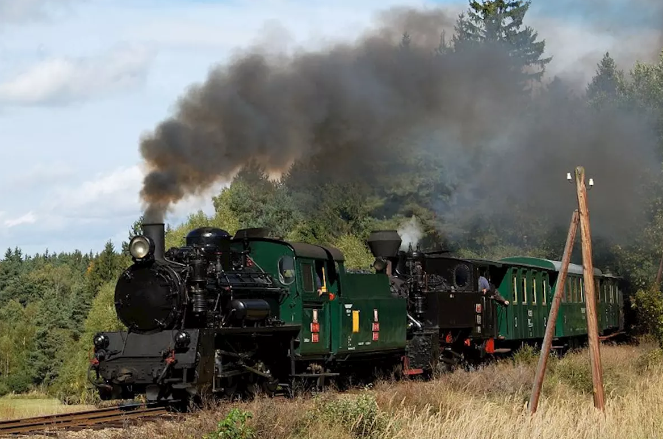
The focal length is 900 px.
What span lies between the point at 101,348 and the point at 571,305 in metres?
20.2

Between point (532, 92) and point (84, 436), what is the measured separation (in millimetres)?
27918

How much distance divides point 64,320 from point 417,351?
6103 cm

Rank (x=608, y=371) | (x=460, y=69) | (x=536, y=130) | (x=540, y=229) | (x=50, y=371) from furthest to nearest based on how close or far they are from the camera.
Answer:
(x=50, y=371)
(x=540, y=229)
(x=536, y=130)
(x=460, y=69)
(x=608, y=371)

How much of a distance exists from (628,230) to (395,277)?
15099mm

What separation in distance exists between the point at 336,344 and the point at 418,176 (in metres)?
22.2

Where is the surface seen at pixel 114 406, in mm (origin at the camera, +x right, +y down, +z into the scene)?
(-3712, 3211, 15387)

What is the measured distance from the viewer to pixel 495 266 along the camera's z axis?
2397 cm

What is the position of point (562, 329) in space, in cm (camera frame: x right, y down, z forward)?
(744, 355, 2912)

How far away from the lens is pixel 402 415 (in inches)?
546

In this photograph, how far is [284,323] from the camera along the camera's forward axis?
52.0 feet

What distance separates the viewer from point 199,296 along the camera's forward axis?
553 inches

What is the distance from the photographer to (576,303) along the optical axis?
31692 millimetres

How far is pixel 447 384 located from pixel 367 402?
5392 millimetres

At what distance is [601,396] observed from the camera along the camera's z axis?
15.7m

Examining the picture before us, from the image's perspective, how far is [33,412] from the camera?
17.5 metres

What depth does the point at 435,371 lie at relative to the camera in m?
20.9

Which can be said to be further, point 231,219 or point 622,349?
point 231,219

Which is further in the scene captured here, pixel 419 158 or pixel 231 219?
pixel 231 219

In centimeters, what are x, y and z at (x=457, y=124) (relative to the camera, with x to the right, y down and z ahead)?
(431, -325, 3087)

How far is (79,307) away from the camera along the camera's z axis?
76316 millimetres

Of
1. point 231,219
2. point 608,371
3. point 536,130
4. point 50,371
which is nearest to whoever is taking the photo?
point 608,371

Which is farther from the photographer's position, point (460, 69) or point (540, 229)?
point (540, 229)
